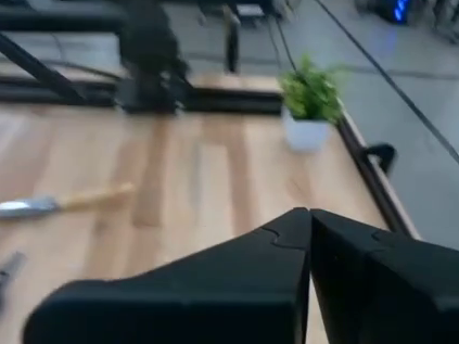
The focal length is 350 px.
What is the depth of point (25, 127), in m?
0.57
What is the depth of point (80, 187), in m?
0.49
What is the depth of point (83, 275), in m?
0.39
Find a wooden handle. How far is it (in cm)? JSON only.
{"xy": [81, 200], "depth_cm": 46.5}
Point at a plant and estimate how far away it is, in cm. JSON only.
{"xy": [310, 87], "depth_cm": 54.8}
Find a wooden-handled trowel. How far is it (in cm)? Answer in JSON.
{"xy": [35, 206], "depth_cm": 43.8}
